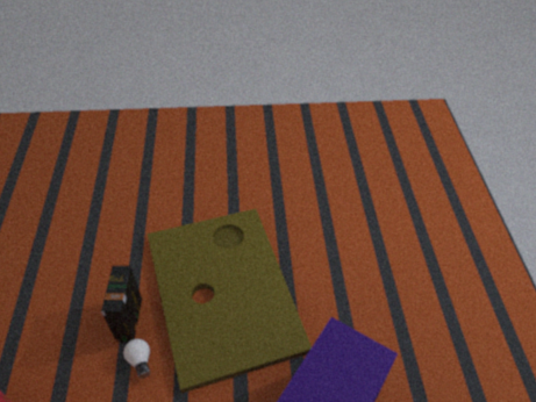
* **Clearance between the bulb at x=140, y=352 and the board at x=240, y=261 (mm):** 20 millimeters
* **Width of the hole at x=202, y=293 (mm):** 25 millimeters
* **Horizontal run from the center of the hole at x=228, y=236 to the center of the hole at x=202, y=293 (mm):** 80 millimeters
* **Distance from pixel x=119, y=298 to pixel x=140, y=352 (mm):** 57 millimeters
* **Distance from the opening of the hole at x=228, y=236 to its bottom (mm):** 6 millimeters
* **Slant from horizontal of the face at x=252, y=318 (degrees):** 0 degrees
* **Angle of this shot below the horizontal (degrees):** 48 degrees
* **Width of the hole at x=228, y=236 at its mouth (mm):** 36 millimeters
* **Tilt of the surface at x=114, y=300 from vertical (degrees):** 90 degrees
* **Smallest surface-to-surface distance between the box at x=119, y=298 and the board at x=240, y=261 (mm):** 19 millimeters
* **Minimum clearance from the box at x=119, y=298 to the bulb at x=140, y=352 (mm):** 5 millimeters
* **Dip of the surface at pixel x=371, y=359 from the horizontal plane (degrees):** 0 degrees
